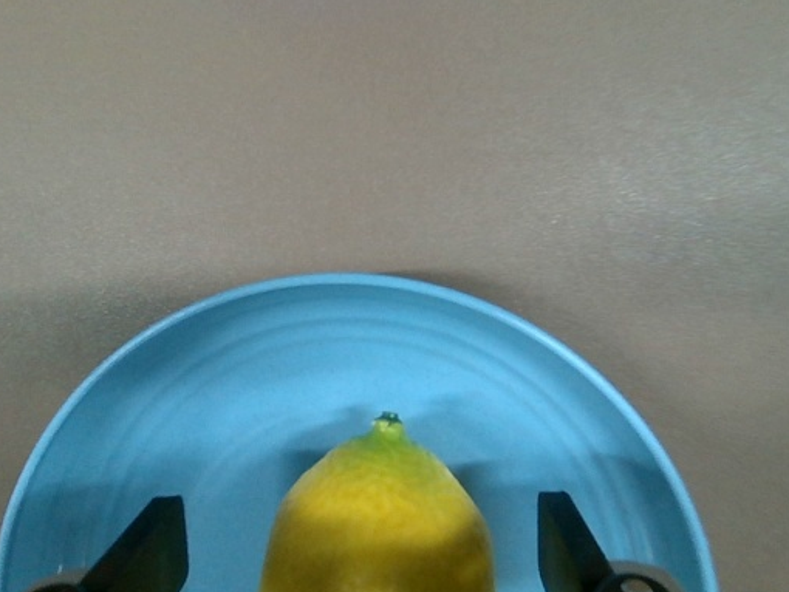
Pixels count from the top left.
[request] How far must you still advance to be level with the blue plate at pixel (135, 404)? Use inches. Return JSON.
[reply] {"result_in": 0.3}
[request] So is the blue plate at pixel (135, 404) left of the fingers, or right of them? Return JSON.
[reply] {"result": "left"}
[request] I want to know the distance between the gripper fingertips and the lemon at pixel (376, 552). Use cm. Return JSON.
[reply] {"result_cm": 3.7}
